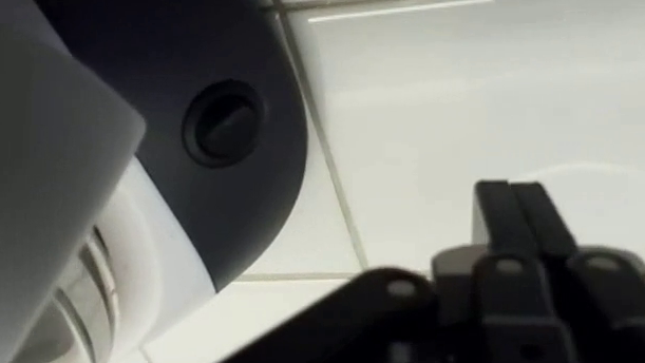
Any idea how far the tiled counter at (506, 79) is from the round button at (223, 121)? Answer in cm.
roughly 8.0 cm
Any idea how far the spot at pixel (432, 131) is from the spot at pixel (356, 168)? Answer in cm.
roughly 3.1 cm
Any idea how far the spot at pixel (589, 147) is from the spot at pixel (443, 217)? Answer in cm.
roughly 5.6 cm
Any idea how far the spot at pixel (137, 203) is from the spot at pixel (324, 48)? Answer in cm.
roughly 6.7 cm
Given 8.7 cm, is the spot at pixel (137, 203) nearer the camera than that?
no
